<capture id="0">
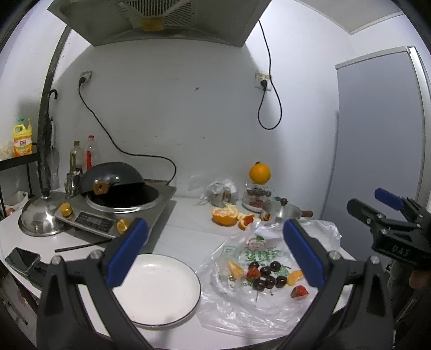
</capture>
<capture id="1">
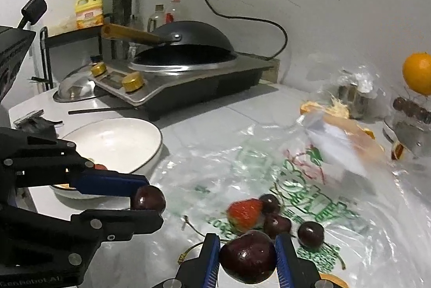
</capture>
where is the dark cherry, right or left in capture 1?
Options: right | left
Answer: right
